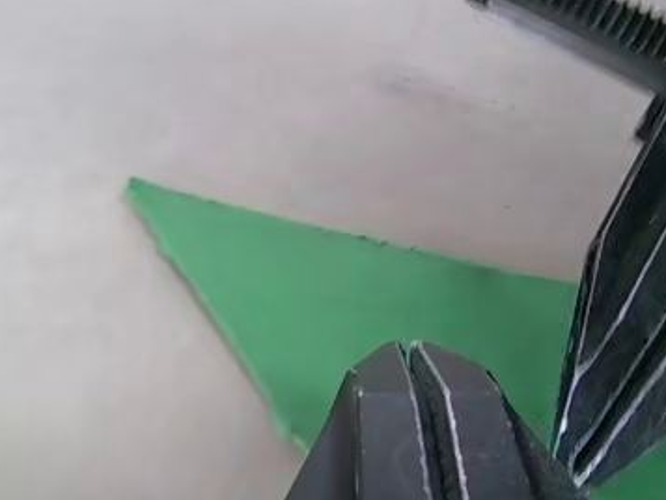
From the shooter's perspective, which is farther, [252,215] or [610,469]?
[252,215]

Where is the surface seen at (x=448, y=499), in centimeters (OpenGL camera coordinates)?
(1.0, -2.2, -6.2)

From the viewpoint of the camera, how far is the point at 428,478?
0.207 ft

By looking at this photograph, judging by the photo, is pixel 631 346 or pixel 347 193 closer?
pixel 631 346

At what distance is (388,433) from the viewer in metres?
0.067

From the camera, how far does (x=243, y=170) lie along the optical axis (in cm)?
17.3

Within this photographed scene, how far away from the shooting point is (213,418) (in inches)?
5.20

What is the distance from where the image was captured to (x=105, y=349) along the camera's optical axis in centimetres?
13.9

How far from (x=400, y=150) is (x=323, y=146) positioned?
1.9cm

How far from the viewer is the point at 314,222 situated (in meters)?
0.165

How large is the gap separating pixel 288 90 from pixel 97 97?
1.84 inches

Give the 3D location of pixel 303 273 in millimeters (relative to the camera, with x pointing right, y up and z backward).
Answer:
(-6, -5, -154)

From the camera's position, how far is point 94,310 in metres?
0.144

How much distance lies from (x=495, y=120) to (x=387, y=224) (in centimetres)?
4.9

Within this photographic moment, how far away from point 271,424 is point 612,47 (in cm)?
9.9

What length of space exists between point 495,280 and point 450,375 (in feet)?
0.276

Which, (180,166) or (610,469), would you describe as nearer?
(610,469)

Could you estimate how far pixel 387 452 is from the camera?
2.56 inches

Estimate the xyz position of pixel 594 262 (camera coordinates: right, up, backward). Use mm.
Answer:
(43, -2, -120)

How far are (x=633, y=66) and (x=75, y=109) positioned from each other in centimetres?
12.5

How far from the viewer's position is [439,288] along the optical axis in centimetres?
15.5
